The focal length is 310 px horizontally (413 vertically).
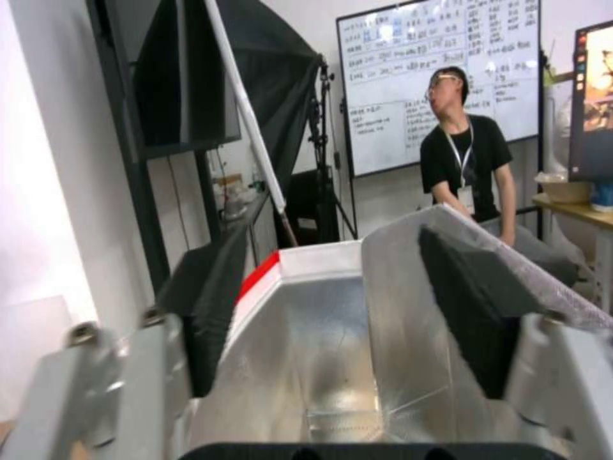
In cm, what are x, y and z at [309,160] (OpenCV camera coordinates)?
(2.4, -46.8, 275.9)

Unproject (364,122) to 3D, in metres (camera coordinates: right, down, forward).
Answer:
(0.409, -0.574, 2.193)

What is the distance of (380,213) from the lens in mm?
2696

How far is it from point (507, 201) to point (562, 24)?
1149 millimetres

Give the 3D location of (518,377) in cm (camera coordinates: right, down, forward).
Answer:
(5.4, 2.8, 7.9)

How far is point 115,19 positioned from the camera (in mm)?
630

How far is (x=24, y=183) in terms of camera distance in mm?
672

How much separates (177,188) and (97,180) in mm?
313

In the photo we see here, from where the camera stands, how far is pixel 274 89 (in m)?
1.164

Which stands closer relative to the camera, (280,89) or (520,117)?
(280,89)

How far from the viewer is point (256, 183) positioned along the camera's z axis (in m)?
2.440

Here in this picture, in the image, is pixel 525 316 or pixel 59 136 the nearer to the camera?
pixel 525 316

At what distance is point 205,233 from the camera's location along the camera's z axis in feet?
4.175

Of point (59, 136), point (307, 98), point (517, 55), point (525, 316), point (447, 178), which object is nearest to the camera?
point (525, 316)

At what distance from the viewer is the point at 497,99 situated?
206.2 centimetres

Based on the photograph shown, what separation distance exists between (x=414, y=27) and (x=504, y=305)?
2.295m

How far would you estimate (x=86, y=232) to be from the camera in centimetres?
72.7

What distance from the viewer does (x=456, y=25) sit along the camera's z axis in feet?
6.564

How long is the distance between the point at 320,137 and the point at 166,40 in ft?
3.600

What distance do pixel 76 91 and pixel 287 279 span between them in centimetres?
71.6

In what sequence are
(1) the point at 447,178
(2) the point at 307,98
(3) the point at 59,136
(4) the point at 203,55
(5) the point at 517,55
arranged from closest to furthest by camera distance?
(3) the point at 59,136 < (4) the point at 203,55 < (2) the point at 307,98 < (1) the point at 447,178 < (5) the point at 517,55

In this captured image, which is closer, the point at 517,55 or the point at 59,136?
the point at 59,136

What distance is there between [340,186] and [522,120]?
1.272 m
